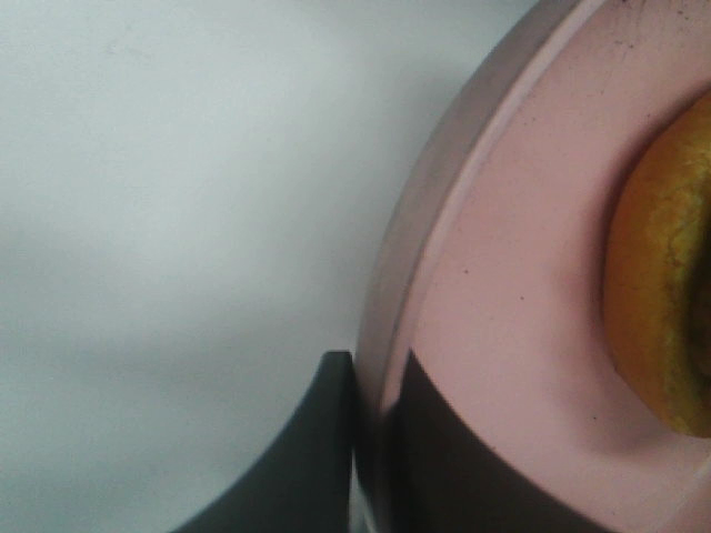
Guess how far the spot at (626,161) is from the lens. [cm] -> 14.2
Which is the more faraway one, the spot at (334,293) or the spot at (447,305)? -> spot at (334,293)
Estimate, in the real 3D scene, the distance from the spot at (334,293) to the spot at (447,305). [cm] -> 10.5
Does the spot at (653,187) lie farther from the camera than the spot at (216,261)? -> no
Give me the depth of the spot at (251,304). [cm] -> 20.6
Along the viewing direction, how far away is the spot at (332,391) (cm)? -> 9.7
